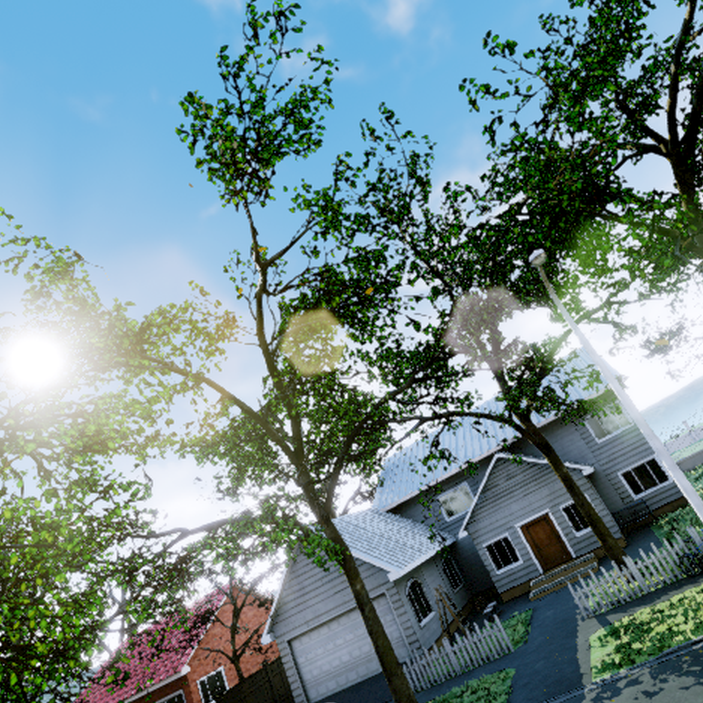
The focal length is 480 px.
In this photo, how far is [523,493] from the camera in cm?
2194

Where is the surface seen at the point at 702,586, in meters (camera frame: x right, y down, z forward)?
(9.21, 6.14, 11.99)

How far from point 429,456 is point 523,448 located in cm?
1313

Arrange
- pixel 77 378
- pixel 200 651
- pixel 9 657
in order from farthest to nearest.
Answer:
pixel 200 651 > pixel 9 657 > pixel 77 378

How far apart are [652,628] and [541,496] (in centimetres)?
1055

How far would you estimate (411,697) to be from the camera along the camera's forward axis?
44.8ft

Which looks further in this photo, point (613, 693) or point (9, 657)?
point (9, 657)

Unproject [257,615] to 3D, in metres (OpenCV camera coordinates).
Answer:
(-6.05, 17.49, 33.08)

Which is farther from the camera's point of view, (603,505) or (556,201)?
(603,505)

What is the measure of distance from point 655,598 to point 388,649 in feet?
25.2

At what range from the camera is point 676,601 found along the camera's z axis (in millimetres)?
12001

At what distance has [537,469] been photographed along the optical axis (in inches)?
861

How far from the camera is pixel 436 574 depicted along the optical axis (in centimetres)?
2265

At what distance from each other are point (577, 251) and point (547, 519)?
1345cm

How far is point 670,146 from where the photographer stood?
11.6 metres

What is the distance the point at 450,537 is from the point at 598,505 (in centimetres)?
813

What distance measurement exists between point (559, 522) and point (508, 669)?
8.85 m

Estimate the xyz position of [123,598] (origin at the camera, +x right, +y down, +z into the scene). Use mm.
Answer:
(-23668, 26041, 53716)

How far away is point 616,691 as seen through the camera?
964 centimetres

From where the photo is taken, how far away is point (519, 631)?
16.3 m

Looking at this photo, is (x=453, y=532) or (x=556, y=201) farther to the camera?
(x=453, y=532)

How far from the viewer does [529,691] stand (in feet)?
38.6

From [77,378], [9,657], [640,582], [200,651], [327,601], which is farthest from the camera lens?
[200,651]
